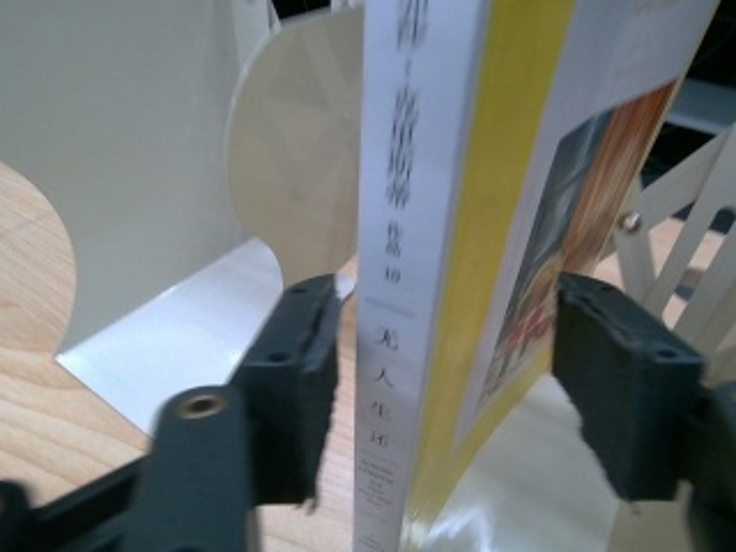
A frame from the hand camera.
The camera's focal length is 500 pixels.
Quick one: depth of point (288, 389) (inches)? Depth: 2.8 inches.
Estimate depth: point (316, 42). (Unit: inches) Point (316, 42) sits about 7.8 inches away.
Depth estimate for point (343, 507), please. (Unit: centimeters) Somewhere near 19.9 centimeters.
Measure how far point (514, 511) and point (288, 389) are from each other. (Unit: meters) Around 0.165 meters, point to point.
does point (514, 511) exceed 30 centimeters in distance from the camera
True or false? False.
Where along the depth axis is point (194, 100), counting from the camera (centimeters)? Estimated at 25.8 centimeters.
